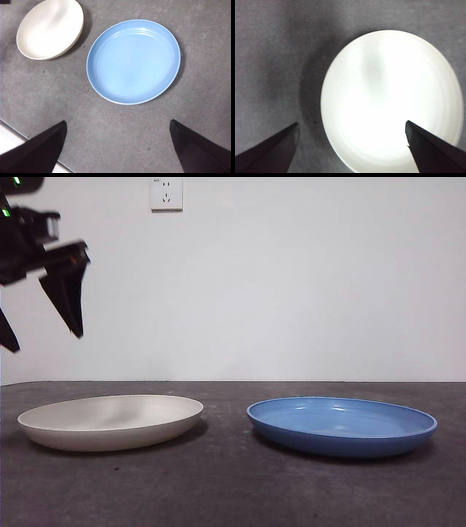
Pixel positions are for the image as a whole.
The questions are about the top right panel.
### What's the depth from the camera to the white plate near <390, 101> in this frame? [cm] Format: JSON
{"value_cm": 24.4}

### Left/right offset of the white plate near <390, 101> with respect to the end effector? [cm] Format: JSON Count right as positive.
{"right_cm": 5.4}

